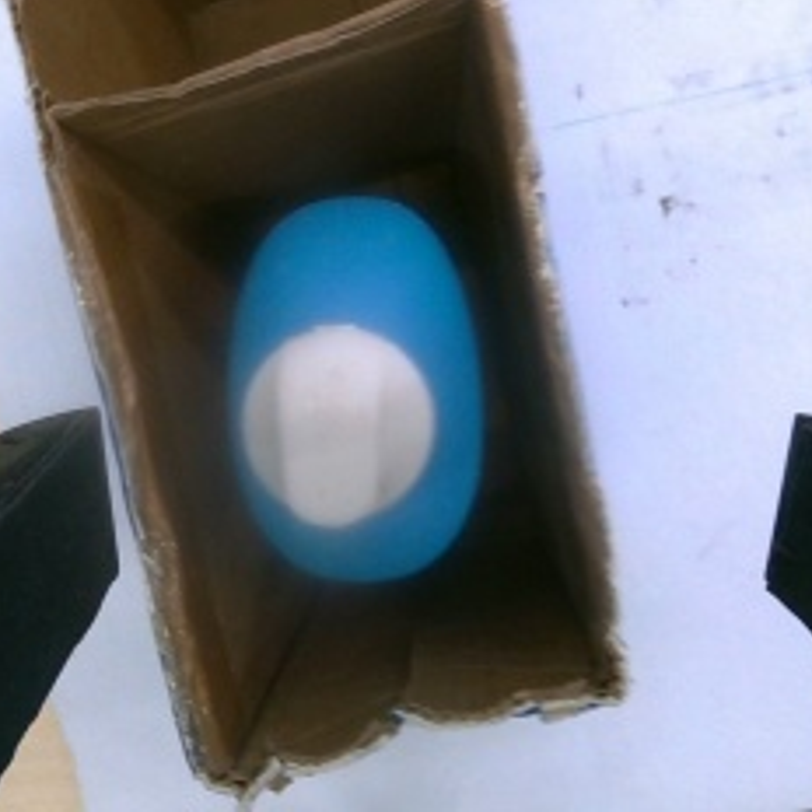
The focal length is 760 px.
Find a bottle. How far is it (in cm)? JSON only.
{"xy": [358, 407], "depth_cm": 12.2}
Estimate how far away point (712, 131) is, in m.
0.304
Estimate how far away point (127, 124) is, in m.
0.170
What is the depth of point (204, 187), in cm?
23.9
